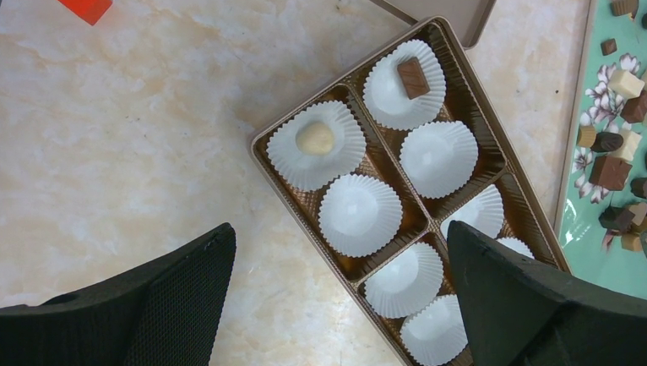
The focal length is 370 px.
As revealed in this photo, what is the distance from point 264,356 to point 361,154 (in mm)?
225

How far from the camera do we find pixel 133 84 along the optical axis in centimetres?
30.9

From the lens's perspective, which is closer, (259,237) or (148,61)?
(148,61)

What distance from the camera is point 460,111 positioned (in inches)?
13.71

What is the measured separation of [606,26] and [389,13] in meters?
0.265

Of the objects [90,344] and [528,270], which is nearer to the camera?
[90,344]

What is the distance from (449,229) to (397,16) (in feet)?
0.887

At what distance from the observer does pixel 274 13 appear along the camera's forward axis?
32.4 cm

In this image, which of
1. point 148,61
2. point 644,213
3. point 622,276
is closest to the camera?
point 148,61

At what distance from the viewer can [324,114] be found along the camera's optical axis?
328 mm

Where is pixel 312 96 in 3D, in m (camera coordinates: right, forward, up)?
(-0.008, 0.290, 0.068)

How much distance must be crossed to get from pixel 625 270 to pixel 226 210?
0.509 m

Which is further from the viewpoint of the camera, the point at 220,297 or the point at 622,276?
the point at 622,276

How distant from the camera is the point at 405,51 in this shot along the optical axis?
328 mm

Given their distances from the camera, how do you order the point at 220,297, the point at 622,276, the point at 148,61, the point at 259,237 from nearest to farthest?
the point at 220,297
the point at 148,61
the point at 259,237
the point at 622,276

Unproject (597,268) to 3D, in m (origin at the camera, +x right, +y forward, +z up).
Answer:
(0.352, 0.447, -0.110)

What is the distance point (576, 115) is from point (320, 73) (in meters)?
0.299

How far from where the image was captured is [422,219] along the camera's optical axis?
338 millimetres

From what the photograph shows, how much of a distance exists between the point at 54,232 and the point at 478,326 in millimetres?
339

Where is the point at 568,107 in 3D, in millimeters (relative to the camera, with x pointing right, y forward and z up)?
(285, 406, 87)

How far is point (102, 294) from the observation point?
0.079 m

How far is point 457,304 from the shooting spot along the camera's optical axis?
0.381 m

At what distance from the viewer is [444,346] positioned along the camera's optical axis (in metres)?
0.383
